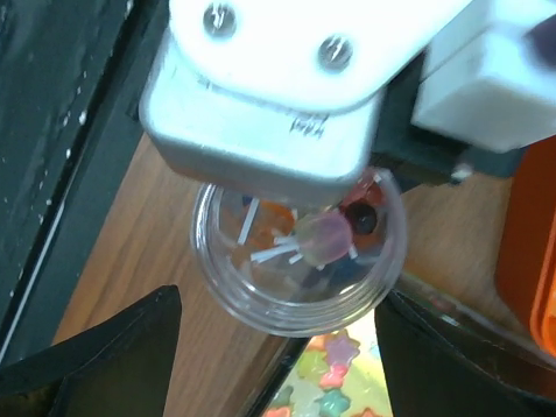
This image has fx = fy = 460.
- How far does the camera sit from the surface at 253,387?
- 0.291 meters.
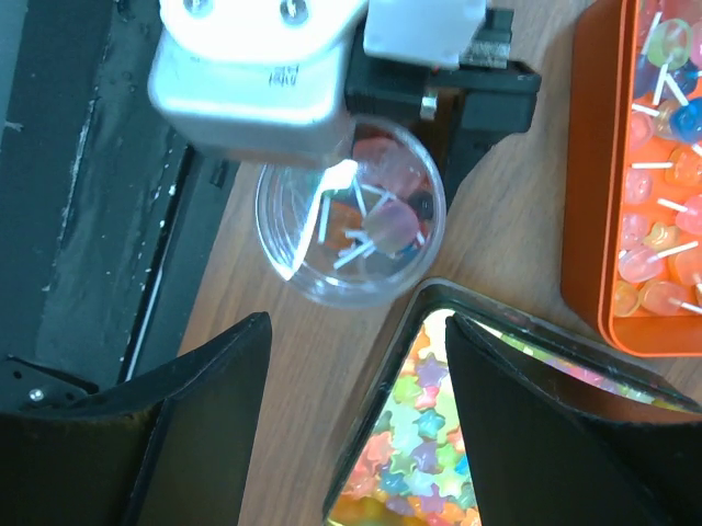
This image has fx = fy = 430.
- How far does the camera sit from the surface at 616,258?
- 0.205 meters.
